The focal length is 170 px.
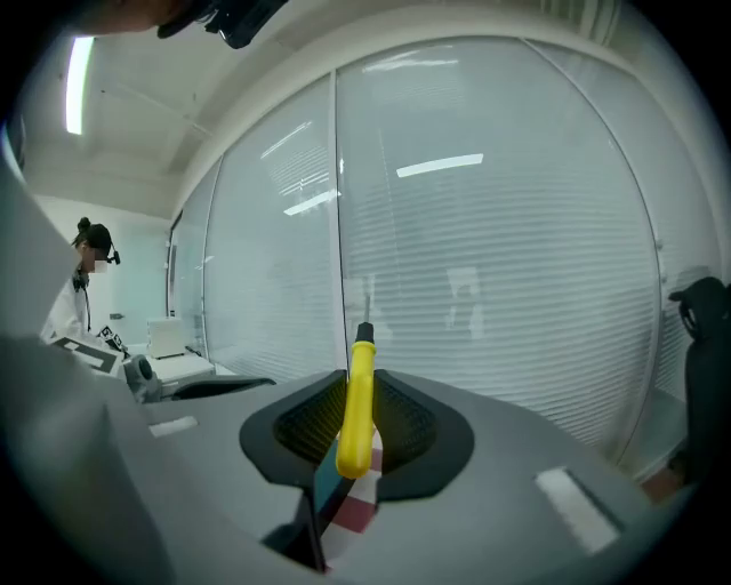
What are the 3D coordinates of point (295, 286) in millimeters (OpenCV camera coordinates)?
(-238, -11, 553)

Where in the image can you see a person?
(86, 275)

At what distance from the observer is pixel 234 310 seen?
2.292 feet

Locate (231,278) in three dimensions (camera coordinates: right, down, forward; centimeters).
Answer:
(-65.6, -5.5, 71.3)

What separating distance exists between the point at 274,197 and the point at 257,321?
0.513 meters

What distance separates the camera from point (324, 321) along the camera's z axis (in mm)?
508

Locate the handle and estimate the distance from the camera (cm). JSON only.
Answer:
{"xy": [356, 406], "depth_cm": 9.6}

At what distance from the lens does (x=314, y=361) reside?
0.524m

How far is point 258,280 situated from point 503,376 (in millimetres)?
852

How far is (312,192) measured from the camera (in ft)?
1.749

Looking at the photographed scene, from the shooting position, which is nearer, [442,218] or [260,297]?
[442,218]

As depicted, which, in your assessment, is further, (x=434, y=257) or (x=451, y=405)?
(x=434, y=257)

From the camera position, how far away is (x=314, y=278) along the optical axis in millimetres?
523

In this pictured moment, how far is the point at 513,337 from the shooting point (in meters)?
0.319

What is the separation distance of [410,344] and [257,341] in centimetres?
60.8

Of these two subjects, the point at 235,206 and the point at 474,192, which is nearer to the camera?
the point at 474,192

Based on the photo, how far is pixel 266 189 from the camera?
0.631m

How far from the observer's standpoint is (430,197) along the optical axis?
394 millimetres

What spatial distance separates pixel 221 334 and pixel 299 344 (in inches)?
24.00
